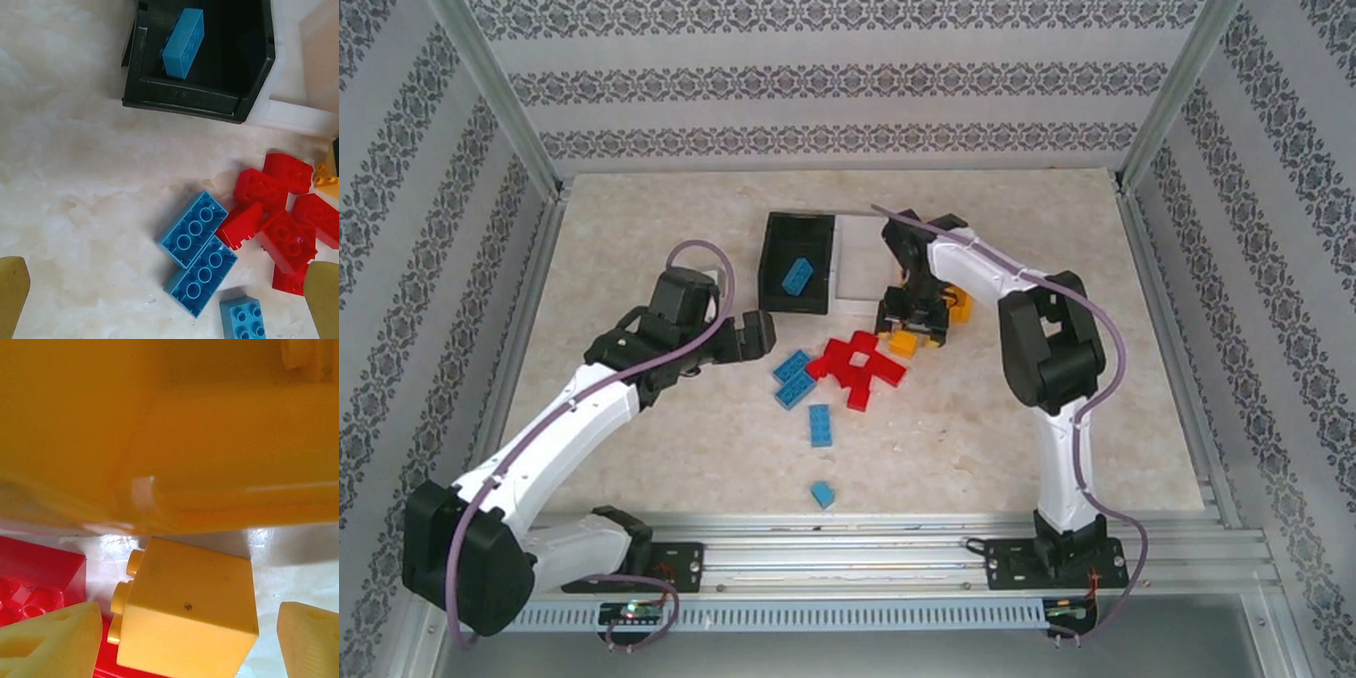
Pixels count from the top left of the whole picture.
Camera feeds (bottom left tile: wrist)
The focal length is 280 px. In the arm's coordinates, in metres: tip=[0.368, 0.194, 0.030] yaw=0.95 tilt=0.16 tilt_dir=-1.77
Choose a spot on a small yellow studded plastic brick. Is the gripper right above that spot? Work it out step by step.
Small yellow studded plastic brick: pixel (187, 610)
Spot straight below the gripper: (189, 615)
Gap right in the image ≈ 0.001 m
Gap up in the image ≈ 0.013 m
Image right, in the arm's axes = (cos(yaw), sin(yaw)) = (cos(0.95), sin(0.95)) = (0.582, 0.813)
Image up, in the arm's axes = (-sin(yaw), cos(yaw)) = (-0.813, 0.582)
Move = gap right * image right + gap up * image up = 0.001 * (0.582, 0.813) + 0.013 * (-0.813, 0.582) = (-0.010, 0.008) m
Target = tip + move = (0.368, 0.194) + (-0.010, 0.008) = (0.358, 0.202) m
Length of the move = sqrt((-0.010)^2 + 0.008^2) = 0.013 m
Lined up (within 0.02 m)? 0.013 < 0.02, so yes
